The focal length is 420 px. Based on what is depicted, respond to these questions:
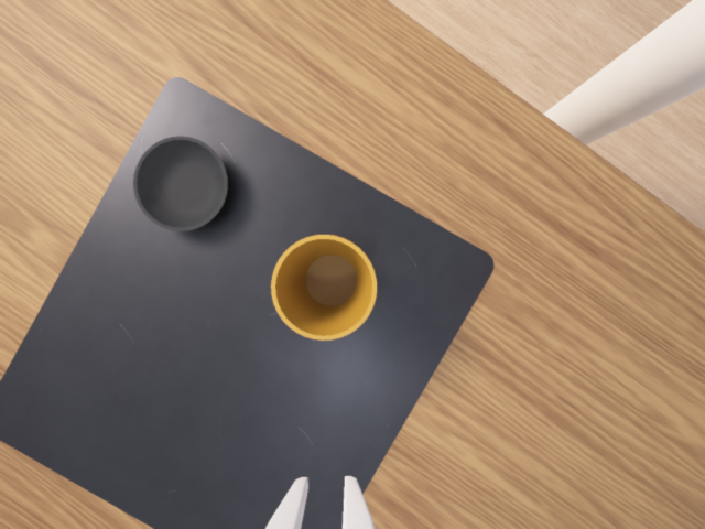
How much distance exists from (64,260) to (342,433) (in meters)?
0.30

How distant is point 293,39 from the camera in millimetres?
372

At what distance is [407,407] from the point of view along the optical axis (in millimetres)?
376

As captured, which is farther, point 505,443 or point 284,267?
point 505,443

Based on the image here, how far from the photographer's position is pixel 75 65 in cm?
37.4

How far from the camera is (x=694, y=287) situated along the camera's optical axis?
0.37 meters

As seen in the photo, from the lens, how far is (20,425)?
0.38 m

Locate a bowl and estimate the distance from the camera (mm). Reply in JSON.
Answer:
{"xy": [180, 183], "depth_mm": 371}

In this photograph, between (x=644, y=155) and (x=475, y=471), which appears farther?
(x=644, y=155)

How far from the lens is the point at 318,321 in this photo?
1.056 feet

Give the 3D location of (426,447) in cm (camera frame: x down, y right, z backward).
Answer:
(16.6, 6.7, -37.8)

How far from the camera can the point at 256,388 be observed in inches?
14.87

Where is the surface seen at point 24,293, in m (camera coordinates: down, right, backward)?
(0.026, -0.297, -0.379)

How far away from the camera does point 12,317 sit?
14.95 inches

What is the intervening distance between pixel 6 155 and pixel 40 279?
0.378 ft

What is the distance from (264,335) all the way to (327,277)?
0.256ft

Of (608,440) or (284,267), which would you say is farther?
(608,440)

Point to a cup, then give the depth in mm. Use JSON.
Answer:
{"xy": [324, 287], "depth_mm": 371}

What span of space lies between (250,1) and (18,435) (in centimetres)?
44.5
